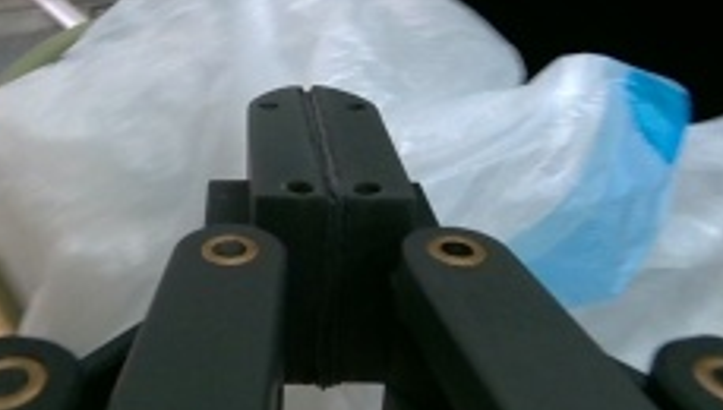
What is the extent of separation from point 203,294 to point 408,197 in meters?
0.032

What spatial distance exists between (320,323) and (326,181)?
1.9cm

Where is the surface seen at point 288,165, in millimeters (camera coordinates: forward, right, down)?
(94, -10, -6)

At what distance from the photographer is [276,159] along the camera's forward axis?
9.5 centimetres

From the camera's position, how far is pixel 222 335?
0.207 ft

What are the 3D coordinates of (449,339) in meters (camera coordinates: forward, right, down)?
(0.067, 0.008, 0.012)

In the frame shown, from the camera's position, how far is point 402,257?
8.0cm

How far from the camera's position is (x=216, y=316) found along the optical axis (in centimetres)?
6.6

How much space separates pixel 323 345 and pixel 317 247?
1.4 centimetres

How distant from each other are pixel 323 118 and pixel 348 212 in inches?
1.14

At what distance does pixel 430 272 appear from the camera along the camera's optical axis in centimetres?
7.6

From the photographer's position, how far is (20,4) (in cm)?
178.7

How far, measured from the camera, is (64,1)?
6.125ft

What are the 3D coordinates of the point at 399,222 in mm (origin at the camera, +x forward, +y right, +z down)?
(90, 4, 2)

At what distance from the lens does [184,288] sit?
0.069m

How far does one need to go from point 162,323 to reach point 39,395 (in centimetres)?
1.3

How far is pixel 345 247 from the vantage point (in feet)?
0.293
